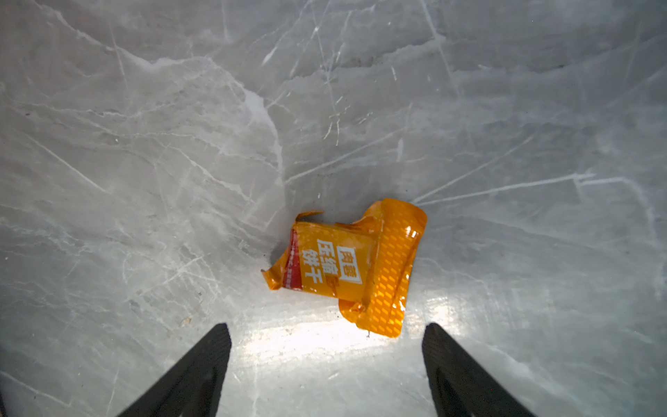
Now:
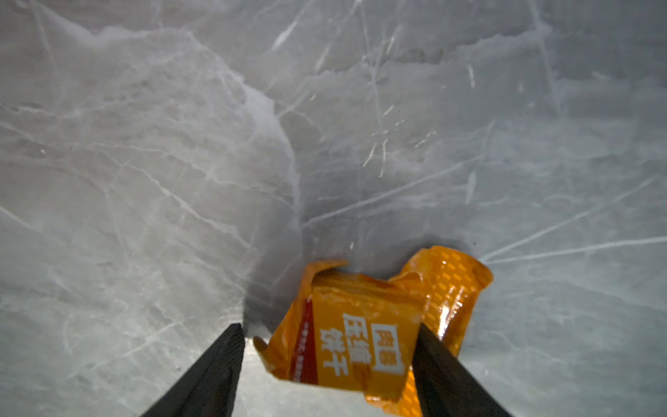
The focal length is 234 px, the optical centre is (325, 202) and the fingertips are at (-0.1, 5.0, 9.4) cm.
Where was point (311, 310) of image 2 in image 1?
[295, 237]
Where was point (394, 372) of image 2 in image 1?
[354, 281]
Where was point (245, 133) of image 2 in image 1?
[245, 121]
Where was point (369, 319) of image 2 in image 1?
[335, 243]
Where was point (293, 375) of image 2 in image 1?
[285, 282]
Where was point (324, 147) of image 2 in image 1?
[297, 127]
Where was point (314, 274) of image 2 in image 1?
[296, 216]
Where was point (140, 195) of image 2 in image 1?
[177, 166]
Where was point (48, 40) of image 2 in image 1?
[124, 69]
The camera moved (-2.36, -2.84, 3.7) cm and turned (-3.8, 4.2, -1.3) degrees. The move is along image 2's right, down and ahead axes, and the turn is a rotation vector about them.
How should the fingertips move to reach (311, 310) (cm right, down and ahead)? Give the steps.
Match in image 1: (295, 237)
Lens distortion: small
Corrected for the turn = (295, 237) rotated by (3.8, -4.2, 1.3) degrees = (277, 221)
Parallax in y = 221 - 310 = -89 px
Pixels from centre = 221 - 202 = 19 px
Depth = (focal length * move down - pixels from centre * move ahead) / parallax = (234 * (-2.84) - 19 * 3.7) / (-89) = (-664.56 - 70.3) / (-89) = -734.86 / (-89) = 8.3 cm
Right of the camera ≈ -0.5 cm
Down from the camera ≈ 3.6 cm
From the fingertips = (right, down, depth) - fingertips = (-0.5, 3.6, 8.3) - (-0.1, 5.0, 9.4) = (-0.4, -1.4, -1.1) cm
Between the fingers? no
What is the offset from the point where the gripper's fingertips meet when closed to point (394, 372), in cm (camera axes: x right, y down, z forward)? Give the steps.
Match in image 1: (354, 281)
Lens distortion: small
Corrected for the turn = (354, 281) rotated by (3.8, -4.2, 1.3) degrees = (335, 264)
Parallax in y = 264 - 372 = -108 px
Pixels from centre = 264 - 202 = 62 px
Depth = (focal length * move down - pixels from centre * move ahead) / parallax = (234 * (-2.84) - 62 * 3.7) / (-108) = (-664.56 - 229.4) / (-108) = -893.96 / (-108) = 8.3 cm
Right of the camera ≈ 2.4 cm
Down from the camera ≈ 5.6 cm
From the fingertips = (right, down, depth) - fingertips = (2.4, 5.6, 8.3) - (-0.1, 5.0, 9.4) = (2.5, 0.6, -1.1) cm
Between the fingers? maybe
